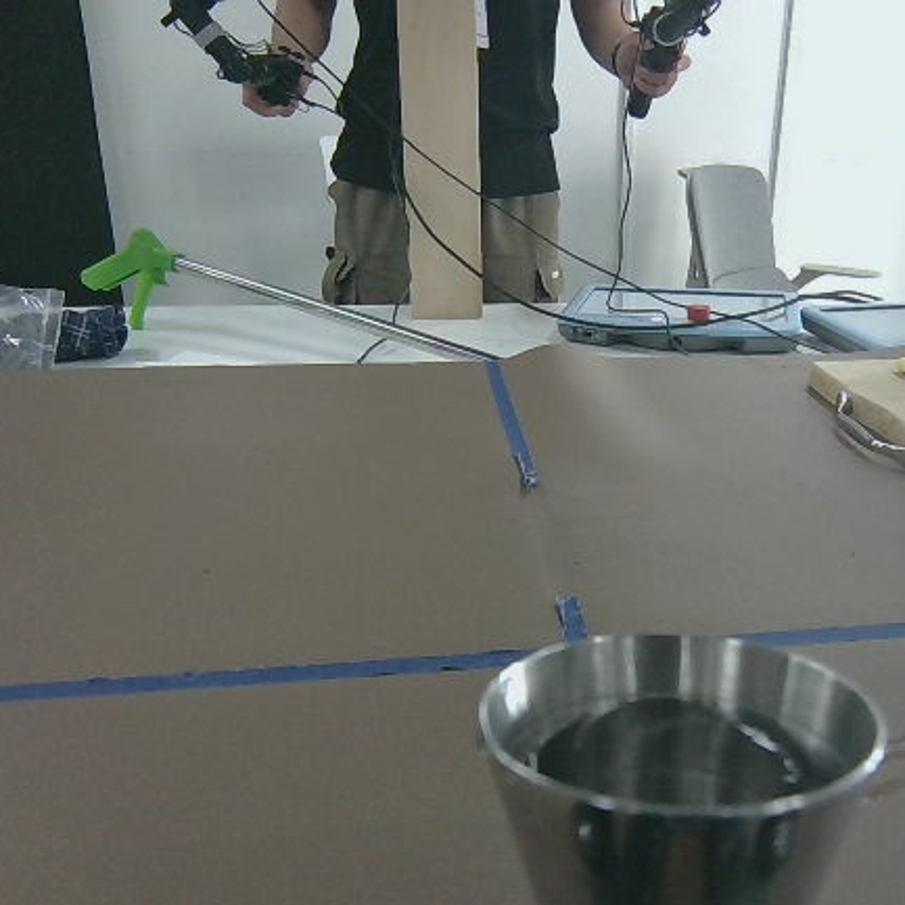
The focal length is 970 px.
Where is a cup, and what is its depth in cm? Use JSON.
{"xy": [680, 814], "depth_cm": 14.2}
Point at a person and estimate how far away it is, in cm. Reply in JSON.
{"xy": [525, 105], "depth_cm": 158.8}
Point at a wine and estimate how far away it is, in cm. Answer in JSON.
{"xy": [676, 749], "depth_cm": 18.5}
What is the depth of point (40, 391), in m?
0.623
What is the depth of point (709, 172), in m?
2.174
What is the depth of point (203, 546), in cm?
42.7
